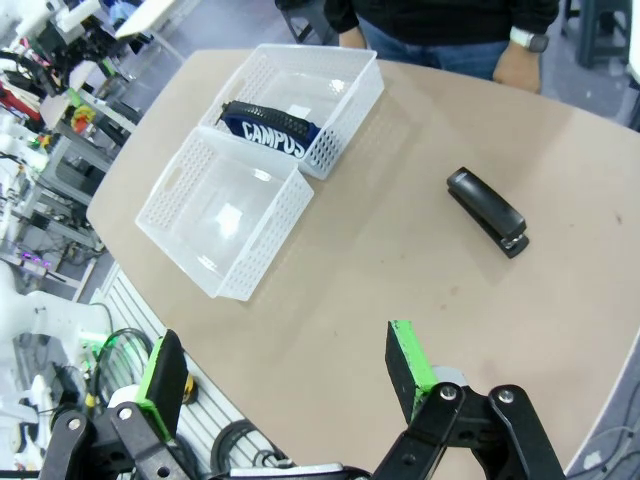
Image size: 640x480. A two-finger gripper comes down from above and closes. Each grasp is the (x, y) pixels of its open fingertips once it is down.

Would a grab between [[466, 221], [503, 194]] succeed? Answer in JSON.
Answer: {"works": true}

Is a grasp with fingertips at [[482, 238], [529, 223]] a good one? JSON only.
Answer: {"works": true}

